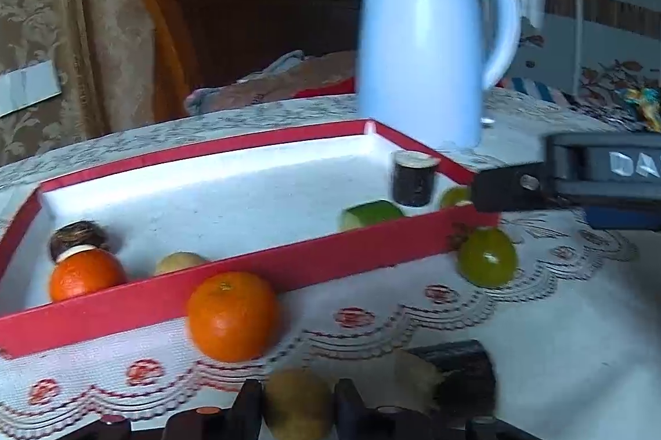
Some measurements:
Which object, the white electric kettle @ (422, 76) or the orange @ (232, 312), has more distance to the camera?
Ranking the white electric kettle @ (422, 76) and the orange @ (232, 312) by depth, the farther comes out as the white electric kettle.
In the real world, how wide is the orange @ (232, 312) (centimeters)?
For the orange @ (232, 312), the width is 4.1 centimeters.
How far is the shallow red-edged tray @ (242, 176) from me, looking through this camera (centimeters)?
The shallow red-edged tray @ (242, 176) has a depth from the camera of 36.7 centimeters.
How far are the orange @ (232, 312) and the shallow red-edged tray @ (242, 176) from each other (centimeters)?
A string stretched from the orange @ (232, 312) to the shallow red-edged tray @ (242, 176) would measure 21.5 centimeters.
